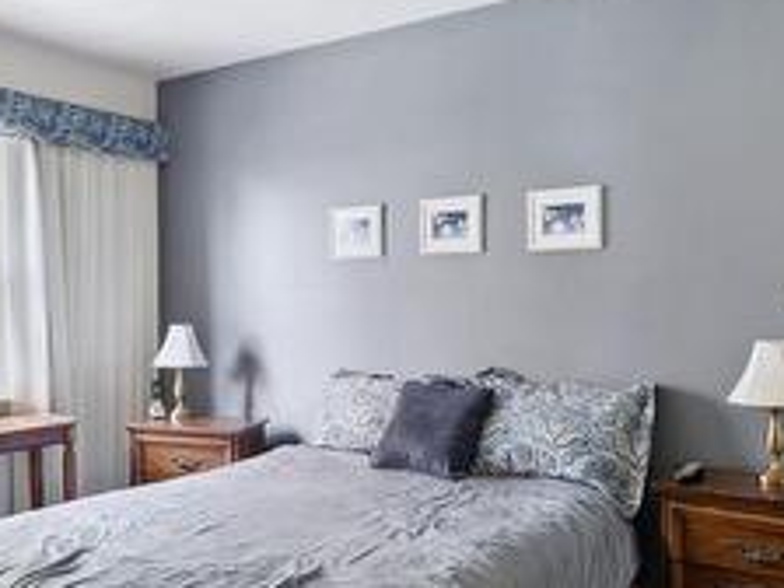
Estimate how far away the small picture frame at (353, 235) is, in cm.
397.9
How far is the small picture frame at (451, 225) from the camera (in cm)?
367.6
